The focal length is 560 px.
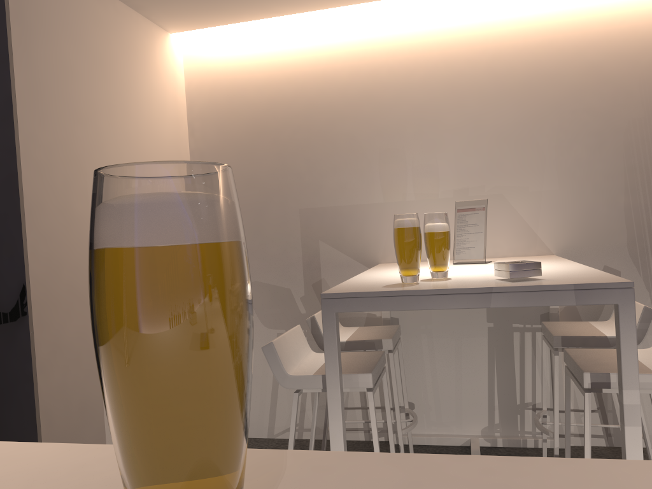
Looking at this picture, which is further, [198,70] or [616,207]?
[198,70]

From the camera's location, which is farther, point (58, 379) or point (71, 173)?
point (71, 173)

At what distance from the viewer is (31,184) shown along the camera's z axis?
231cm

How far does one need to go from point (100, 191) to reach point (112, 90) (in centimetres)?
283

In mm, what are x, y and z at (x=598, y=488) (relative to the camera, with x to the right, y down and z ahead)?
(201, 180, 417)

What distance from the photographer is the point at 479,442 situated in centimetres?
328

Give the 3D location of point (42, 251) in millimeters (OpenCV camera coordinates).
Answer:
(-1178, 30, 2350)

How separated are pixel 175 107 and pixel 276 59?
0.70 metres

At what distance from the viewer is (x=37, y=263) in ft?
7.59

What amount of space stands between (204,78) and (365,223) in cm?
141

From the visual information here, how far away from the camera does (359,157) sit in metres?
3.43

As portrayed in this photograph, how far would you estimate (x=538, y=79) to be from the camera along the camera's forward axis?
3.18m

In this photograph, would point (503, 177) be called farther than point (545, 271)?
Yes

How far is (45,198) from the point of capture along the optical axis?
93.8 inches

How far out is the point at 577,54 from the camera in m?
3.13

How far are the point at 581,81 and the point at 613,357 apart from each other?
1.67 meters

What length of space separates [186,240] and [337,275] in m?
3.17

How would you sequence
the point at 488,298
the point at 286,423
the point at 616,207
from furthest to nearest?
the point at 286,423 > the point at 616,207 > the point at 488,298

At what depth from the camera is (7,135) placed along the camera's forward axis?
2.24 m

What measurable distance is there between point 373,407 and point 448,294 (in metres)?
0.60

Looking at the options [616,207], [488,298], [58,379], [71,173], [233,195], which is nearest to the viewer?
[233,195]

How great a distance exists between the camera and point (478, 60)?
10.7ft

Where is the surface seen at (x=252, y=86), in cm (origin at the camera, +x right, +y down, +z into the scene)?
(-47, -100, 358)
